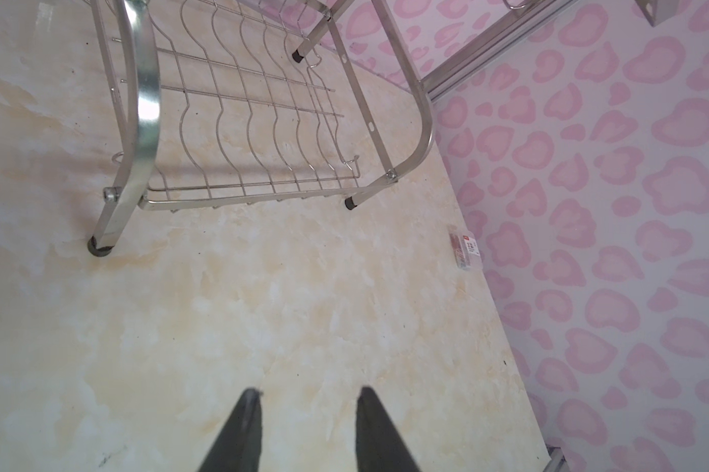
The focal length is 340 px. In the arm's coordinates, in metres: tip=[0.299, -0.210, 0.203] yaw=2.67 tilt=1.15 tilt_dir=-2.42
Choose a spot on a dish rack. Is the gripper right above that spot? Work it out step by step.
Dish rack: pixel (213, 56)
Going straight down, the gripper lands at: (109, 427)
Gap right in the picture ~ 0.016 m
Gap up in the picture ~ 0.356 m
Picture right, in the arm's axes = (cos(yaw), sin(yaw)) = (cos(2.67), sin(2.67)) = (-0.891, 0.454)
Picture up, in the arm's axes = (-sin(yaw), cos(yaw)) = (-0.454, -0.891)
Move = gap right * picture right + gap up * picture up = 0.016 * (-0.891, 0.454) + 0.356 * (-0.454, -0.891) = (-0.176, -0.310) m
Goal = tip + move = (0.299, -0.210) + (-0.176, -0.310) = (0.123, -0.520) m
Length of the move = sqrt((-0.176)**2 + (-0.310)**2) = 0.356 m
Lined up (within 0.02 m)? 0.356 >= 0.02, so no
